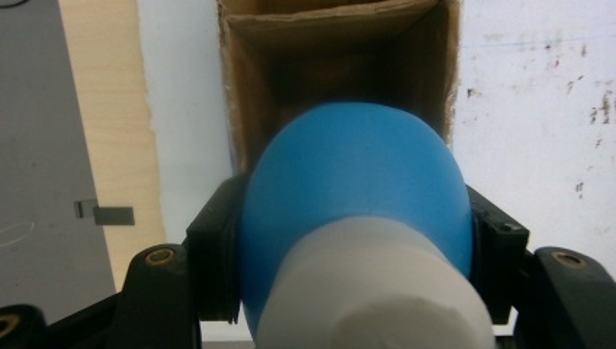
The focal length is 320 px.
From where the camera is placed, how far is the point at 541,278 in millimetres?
64

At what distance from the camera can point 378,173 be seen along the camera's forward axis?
0.239ft

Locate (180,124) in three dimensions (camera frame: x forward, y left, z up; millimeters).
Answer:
(314, 127, 50)

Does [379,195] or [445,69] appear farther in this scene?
[445,69]

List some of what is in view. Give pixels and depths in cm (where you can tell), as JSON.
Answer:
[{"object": "blue bottle", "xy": [356, 181], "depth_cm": 7.2}, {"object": "white cap", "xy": [378, 290]}, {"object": "box", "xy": [334, 58]}]

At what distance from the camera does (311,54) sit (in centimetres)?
24.8

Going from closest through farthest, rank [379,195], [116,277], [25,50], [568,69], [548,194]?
1. [379,195]
2. [568,69]
3. [548,194]
4. [116,277]
5. [25,50]

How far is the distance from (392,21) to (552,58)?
22.2 centimetres

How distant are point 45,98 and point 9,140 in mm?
196

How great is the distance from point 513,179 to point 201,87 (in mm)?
317

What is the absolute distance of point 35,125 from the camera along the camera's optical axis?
3.315 ft

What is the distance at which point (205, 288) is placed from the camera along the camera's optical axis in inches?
2.93

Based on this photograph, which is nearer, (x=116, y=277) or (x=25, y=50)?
(x=116, y=277)

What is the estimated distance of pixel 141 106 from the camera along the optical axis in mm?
319

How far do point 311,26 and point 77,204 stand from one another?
0.374 m

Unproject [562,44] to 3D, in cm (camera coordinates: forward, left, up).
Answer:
(27.9, -22.7, 11.6)

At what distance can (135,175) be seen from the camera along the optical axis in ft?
1.104

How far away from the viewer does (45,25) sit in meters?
0.951
